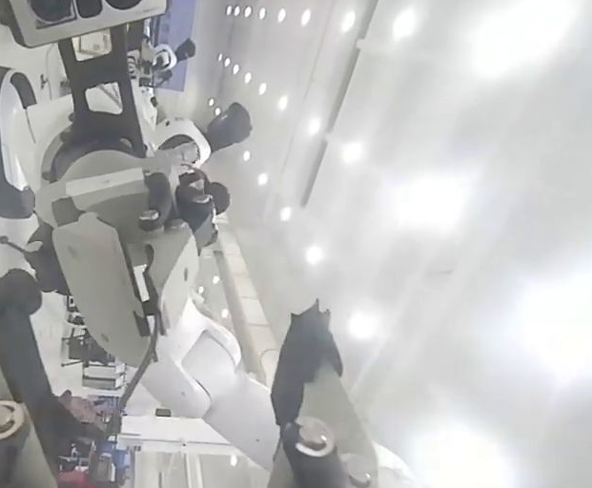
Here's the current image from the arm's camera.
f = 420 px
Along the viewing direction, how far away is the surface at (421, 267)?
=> 537 centimetres
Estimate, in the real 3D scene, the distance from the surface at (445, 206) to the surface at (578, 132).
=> 113 centimetres
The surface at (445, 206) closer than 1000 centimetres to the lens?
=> Yes
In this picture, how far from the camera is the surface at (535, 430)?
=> 427 centimetres
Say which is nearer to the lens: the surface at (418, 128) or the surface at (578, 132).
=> The surface at (578, 132)
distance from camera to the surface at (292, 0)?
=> 720 centimetres
